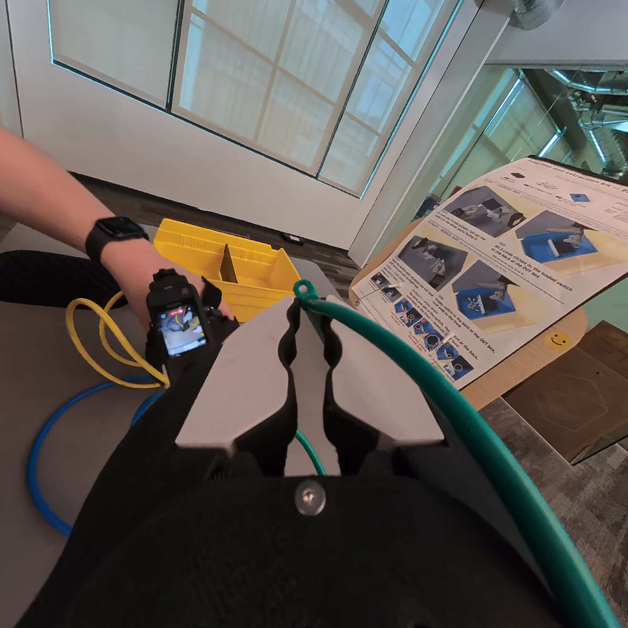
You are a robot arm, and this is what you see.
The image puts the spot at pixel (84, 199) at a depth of thirty centimetres.
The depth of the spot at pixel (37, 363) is thirty-three centimetres.
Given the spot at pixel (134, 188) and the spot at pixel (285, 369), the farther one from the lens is the spot at pixel (134, 188).
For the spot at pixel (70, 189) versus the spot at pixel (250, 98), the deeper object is the spot at pixel (250, 98).
